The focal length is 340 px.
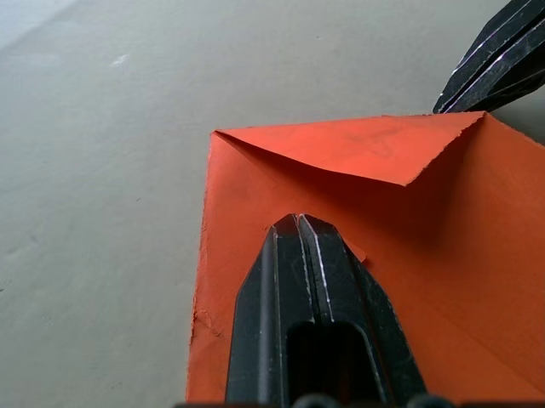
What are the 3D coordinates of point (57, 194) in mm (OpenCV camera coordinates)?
(-69, -3, 107)

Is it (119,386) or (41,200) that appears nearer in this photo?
(119,386)

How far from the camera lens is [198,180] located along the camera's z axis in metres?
0.11

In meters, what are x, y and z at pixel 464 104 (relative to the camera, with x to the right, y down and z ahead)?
(0.076, -0.039, 0.132)

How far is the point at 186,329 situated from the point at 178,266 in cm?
1.8

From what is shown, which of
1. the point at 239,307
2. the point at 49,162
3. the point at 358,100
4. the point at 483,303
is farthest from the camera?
the point at 358,100

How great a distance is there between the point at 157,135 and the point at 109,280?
57 mm

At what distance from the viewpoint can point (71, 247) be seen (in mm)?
97

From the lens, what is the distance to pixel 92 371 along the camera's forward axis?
7.9cm

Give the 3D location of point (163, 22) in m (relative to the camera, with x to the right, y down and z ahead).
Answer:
(-0.055, -0.092, 0.168)

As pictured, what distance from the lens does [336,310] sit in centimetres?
5.9

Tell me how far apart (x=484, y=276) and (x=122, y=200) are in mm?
114

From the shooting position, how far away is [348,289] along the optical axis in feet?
0.20

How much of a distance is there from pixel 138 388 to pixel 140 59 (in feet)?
0.44

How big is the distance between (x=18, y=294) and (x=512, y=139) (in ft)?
0.52

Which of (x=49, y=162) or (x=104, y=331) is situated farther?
(x=49, y=162)

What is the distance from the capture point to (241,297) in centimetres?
6.9

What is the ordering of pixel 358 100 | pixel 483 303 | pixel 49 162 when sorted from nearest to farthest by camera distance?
pixel 483 303 → pixel 49 162 → pixel 358 100

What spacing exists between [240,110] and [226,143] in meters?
0.02

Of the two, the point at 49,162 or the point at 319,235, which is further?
the point at 49,162

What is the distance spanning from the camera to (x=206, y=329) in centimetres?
8.5

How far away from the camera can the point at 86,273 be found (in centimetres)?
9.3

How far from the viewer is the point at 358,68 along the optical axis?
0.16 m
